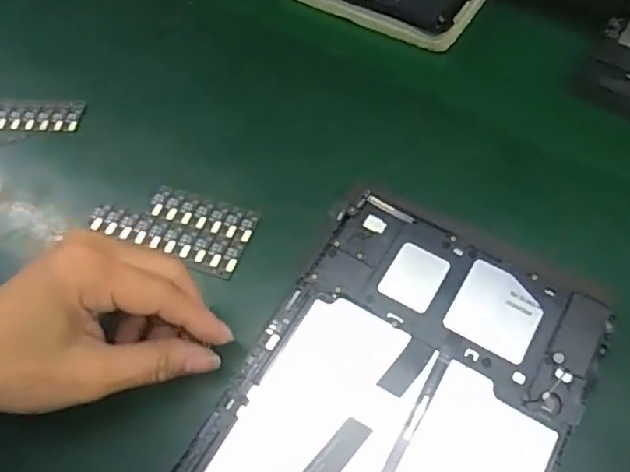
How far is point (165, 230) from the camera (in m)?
0.344
